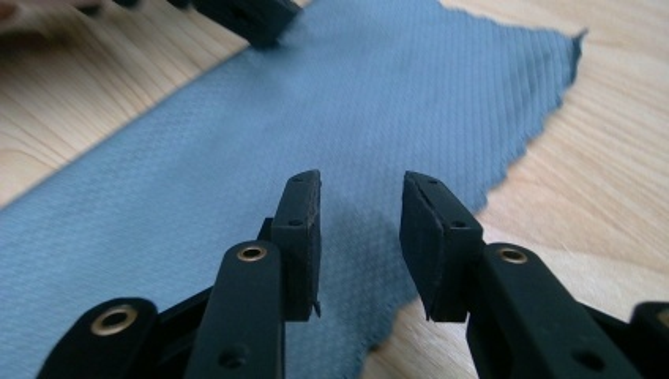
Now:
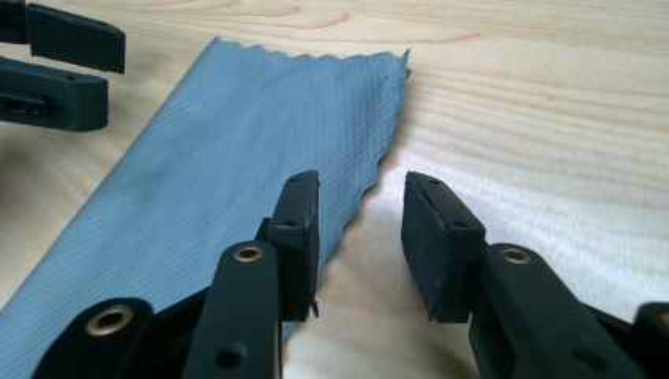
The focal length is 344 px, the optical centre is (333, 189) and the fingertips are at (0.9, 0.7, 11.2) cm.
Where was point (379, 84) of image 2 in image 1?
[544, 55]
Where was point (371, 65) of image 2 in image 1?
[535, 38]
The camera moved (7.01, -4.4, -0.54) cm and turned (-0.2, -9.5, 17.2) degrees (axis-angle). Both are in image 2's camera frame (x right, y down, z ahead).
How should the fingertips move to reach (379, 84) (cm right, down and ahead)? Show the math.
Match in image 1: (544, 55)
Lens distortion: small
Without the rotation = (544, 55) rotated by (0.2, 9.5, -17.2) degrees = (573, -34)
Shift in x = 573 - 379 = 194 px
Pixels from centre = 573 - 333 = 240 px
Depth = (focal length * move right - pixels from centre * move ahead) / shift = (344 * 7.01 - 240 * (-0.54)) / 194 = (2411.44 - (-129.6)) / 194 = 2541.04 / 194 = 13.1 cm
Right of the camera = (x - centre x) * depth / focal length = (379 - 333) * 13.1 / 344 = 1.8 cm
Down from the camera = (y - centre y) * depth / focal length = (84 - 189) * 13.1 / 344 = -4.0 cm
Offset = (right, down, depth) - fingertips = (1.8, -4.0, 13.1) - (0.9, 0.7, 11.2) = (0.9, -4.7, 1.9) cm
Would closing now pinch that exact spot? no
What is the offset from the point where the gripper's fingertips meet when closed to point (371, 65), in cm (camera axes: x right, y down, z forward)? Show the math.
Match in image 1: (535, 38)
Lens distortion: small
Without the rotation = (535, 38) rotated by (0.2, 9.5, -17.2) degrees = (557, -48)
Shift in x = 557 - 371 = 186 px
Pixels from centre = 557 - 333 = 224 px
Depth = (focal length * move right - pixels from centre * move ahead) / shift = (344 * 7.01 - 224 * (-0.54)) / 186 = (2411.44 - (-120.96)) / 186 = 2532.4 / 186 = 13.6 cm
Right of the camera = (x - centre x) * depth / focal length = (371 - 333) * 13.6 / 344 = 1.5 cm
Down from the camera = (y - centre y) * depth / focal length = (65 - 189) * 13.6 / 344 = -4.9 cm
Offset = (right, down, depth) - fingertips = (1.5, -4.9, 13.6) - (0.9, 0.7, 11.2) = (0.6, -5.6, 2.4) cm
Would closing now pinch that exact spot? no
